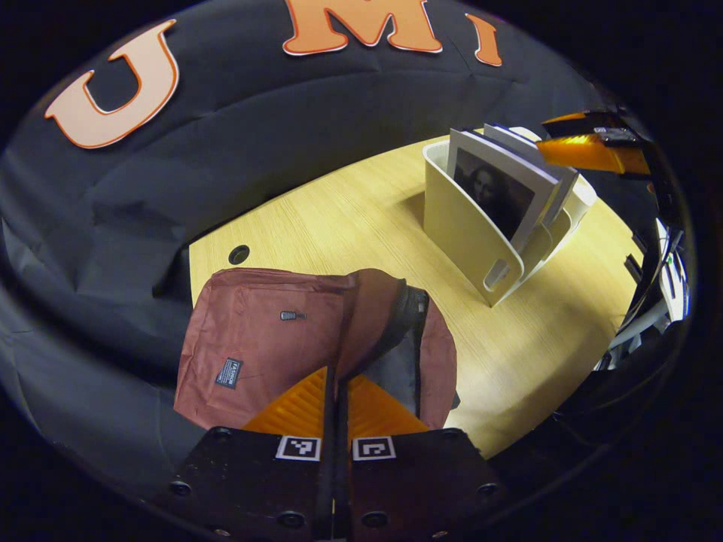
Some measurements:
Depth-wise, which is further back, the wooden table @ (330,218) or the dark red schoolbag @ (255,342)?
wooden table
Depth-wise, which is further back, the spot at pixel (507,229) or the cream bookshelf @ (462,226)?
cream bookshelf @ (462,226)
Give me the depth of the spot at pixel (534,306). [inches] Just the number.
14.5
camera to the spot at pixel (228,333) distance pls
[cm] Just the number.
31.8
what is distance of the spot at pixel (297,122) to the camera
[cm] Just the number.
39.6
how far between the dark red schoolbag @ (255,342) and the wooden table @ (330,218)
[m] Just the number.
0.348
